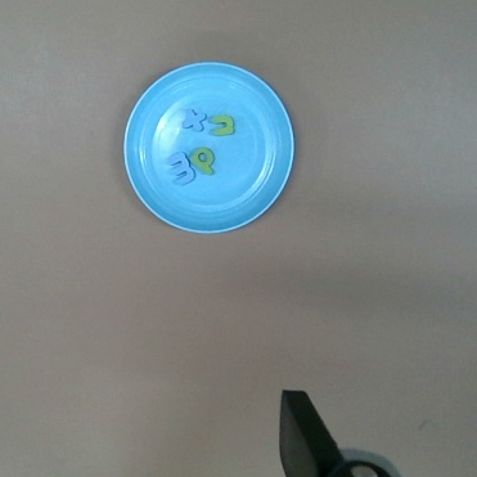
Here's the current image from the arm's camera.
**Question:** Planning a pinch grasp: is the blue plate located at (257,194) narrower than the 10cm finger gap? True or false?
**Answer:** False.

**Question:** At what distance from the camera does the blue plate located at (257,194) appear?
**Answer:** 24in.

